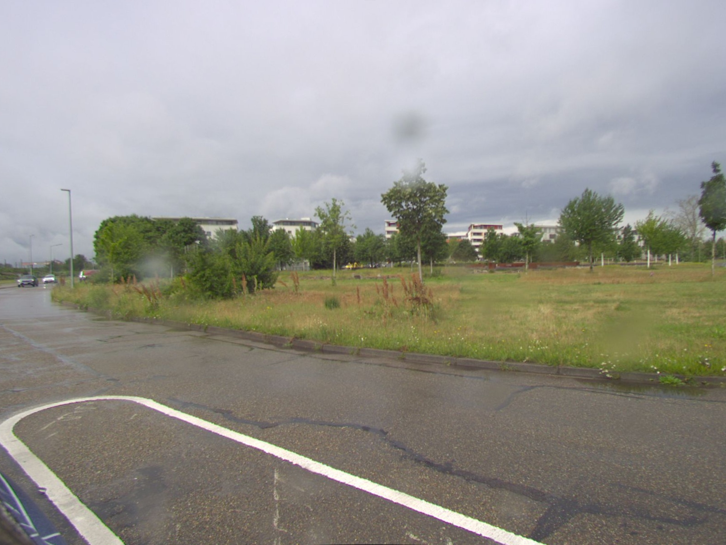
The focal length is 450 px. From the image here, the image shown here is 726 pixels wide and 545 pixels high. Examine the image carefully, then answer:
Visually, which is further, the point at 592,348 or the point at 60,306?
the point at 60,306

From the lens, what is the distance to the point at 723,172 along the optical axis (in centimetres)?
2544

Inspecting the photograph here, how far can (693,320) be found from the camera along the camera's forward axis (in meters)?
9.77

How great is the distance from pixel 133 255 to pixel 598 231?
67976 mm

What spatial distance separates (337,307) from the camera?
549 inches

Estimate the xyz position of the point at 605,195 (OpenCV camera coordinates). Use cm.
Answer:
(2111, -655, 3884)

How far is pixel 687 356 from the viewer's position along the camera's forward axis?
6378 millimetres

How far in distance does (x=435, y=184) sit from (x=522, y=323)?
31.3 feet

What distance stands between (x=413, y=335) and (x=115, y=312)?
14481mm

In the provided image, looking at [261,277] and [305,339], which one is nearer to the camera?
[305,339]

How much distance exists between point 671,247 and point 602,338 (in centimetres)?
6984

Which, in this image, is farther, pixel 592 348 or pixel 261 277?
pixel 261 277

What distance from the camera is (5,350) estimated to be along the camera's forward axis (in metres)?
9.69

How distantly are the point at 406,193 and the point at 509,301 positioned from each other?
5750 mm

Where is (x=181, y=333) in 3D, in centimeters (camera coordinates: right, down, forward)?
(-490, 161, 1238)

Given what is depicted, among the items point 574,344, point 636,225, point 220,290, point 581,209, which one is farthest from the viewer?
point 636,225

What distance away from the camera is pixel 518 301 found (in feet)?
53.1

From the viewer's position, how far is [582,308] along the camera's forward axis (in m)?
12.8

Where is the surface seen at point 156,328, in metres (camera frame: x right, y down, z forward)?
(-6.27, 1.66, 13.93)

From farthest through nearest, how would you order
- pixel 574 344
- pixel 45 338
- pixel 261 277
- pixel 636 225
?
pixel 636 225 → pixel 261 277 → pixel 45 338 → pixel 574 344

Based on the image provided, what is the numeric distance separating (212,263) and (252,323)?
7.27 metres

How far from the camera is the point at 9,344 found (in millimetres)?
10599

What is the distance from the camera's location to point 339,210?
97.3ft
